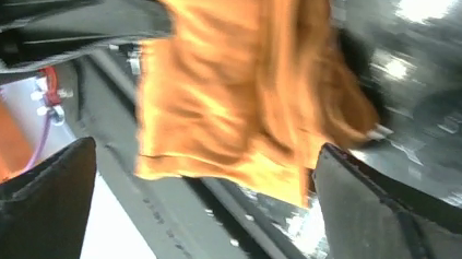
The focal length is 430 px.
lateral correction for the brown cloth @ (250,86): Right
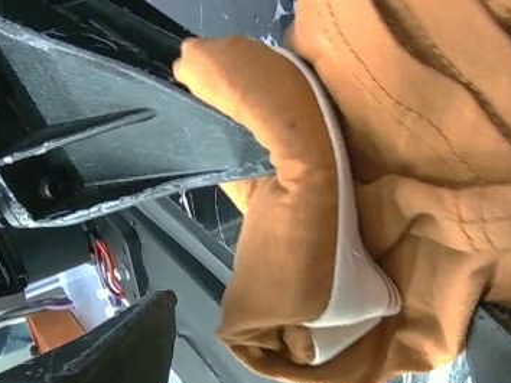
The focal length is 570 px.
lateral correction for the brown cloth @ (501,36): Right
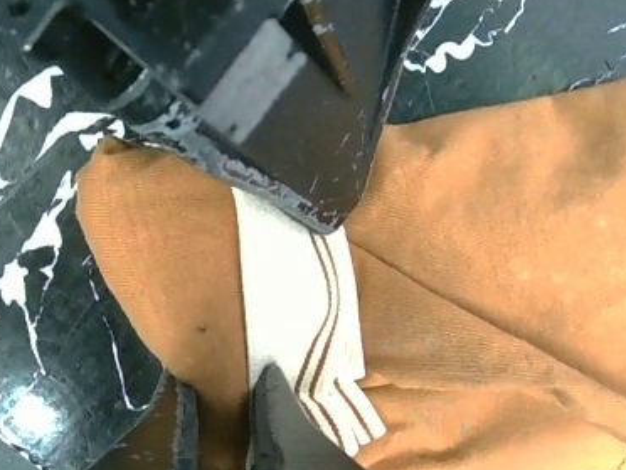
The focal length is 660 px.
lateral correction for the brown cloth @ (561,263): Right
